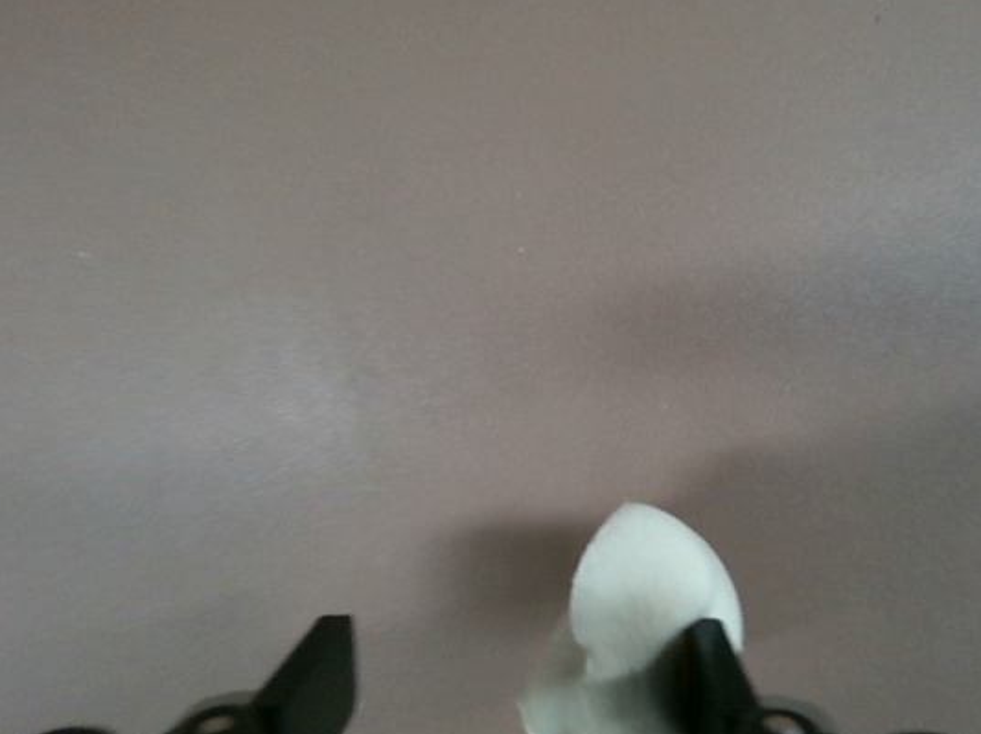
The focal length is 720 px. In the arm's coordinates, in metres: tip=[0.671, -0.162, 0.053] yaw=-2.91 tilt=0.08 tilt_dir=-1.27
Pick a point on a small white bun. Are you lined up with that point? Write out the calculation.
Small white bun: pixel (635, 652)
Going straight down, the gripper lands at: (532, 599)
Offset right in the picture ≈ 0.027 m
Offset up in the picture ≈ 0.008 m, ignoring height (the point only appears below the landing spot because of the viewpoint)
Picture right, in the arm's axes = (cos(yaw), sin(yaw)) = (cos(-2.91), sin(-2.91)) = (-0.973, -0.230)
Picture up, in the arm's axes = (-sin(yaw), cos(yaw)) = (0.230, -0.973)
Move = offset right · picture right + offset up · picture up = 0.027 · (-0.973, -0.230) + 0.008 · (0.230, -0.973) = (-0.024, -0.014) m
New position = tip + move = (0.671, -0.162) + (-0.024, -0.014) = (0.647, -0.176) m
Distance to move = √((-0.024)² + (-0.014)²) = 0.028 m
Lined up (within 0.02 m)? 0.028 ≥ 0.02, so no
